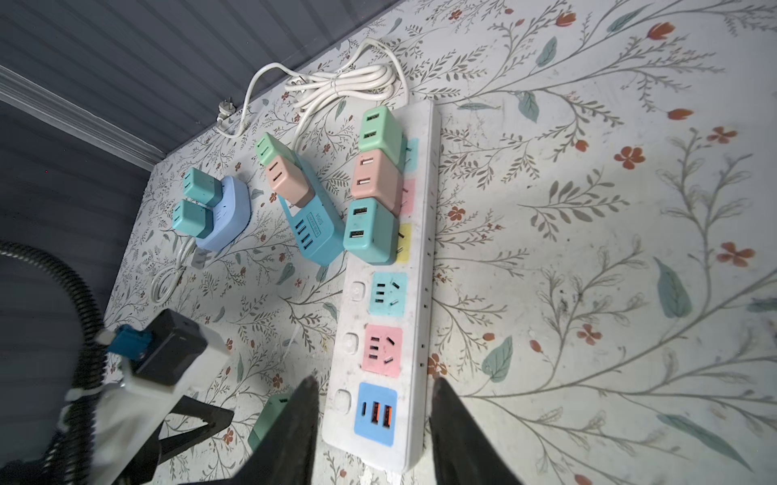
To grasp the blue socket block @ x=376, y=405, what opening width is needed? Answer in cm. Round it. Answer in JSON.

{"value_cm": 3}

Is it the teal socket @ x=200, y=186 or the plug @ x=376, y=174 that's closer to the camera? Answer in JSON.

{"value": "plug"}

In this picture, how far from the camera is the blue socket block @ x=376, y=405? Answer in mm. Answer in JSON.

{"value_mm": 207}

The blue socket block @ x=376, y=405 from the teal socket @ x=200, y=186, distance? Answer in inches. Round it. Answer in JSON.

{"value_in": 15}

